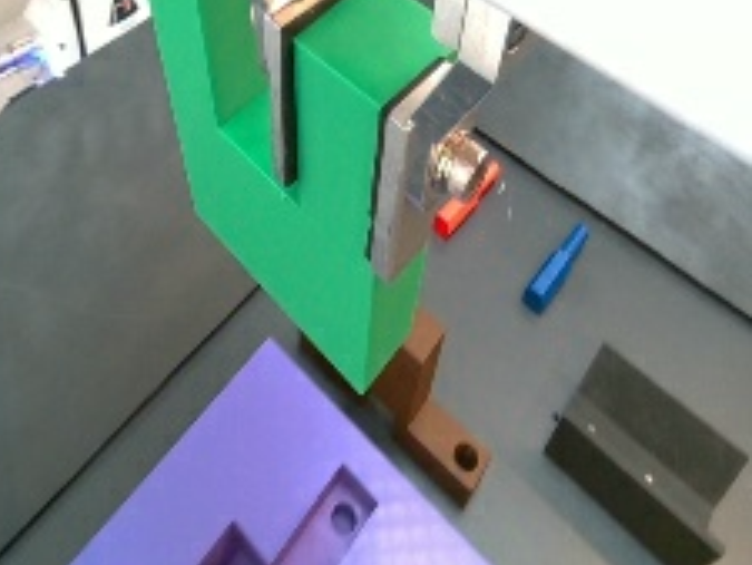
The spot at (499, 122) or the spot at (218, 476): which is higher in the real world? The spot at (218, 476) is higher.
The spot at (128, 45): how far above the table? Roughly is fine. Its height is 16 centimetres.
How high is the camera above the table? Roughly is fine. It's 40 centimetres up.
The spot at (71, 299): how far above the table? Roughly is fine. It's 7 centimetres up.
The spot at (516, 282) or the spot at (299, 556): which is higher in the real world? The spot at (299, 556) is higher.
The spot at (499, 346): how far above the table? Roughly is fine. Its height is 0 centimetres.
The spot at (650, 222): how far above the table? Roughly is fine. It's 2 centimetres up.
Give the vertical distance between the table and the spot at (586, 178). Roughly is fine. Its height is 2 centimetres.
